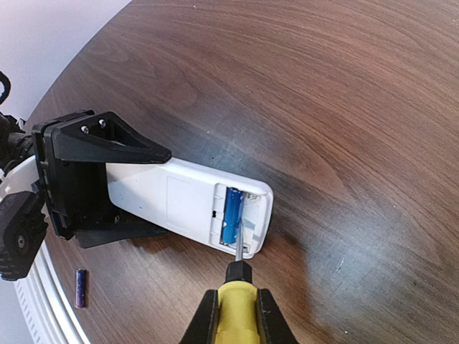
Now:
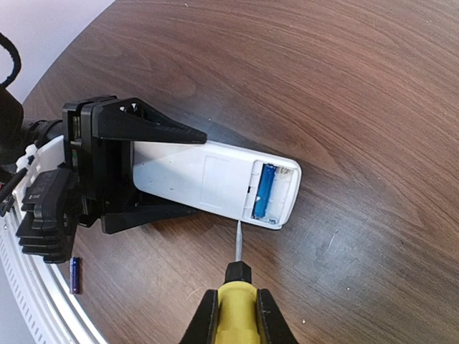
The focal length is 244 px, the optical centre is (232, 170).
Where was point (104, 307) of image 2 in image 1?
[96, 320]
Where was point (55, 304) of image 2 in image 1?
[53, 310]
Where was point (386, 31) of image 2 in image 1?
[409, 32]
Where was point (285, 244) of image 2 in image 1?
[279, 278]
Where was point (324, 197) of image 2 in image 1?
[328, 227]
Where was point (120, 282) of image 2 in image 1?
[112, 297]
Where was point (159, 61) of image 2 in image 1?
[163, 67]
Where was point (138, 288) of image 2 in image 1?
[128, 306]
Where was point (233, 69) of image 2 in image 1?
[237, 76]
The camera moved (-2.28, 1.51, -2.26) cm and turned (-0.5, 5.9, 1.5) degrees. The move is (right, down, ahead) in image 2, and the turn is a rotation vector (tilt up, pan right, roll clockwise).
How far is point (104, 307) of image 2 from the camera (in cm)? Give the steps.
Match in image 1: (96, 320)
Lens distortion: too large to triangulate
Depth by eye ≈ 19.9 cm
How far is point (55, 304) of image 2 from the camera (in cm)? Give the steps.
Match in image 1: (53, 310)
Lens distortion: too large to triangulate
Depth by eye ≈ 21.2 cm
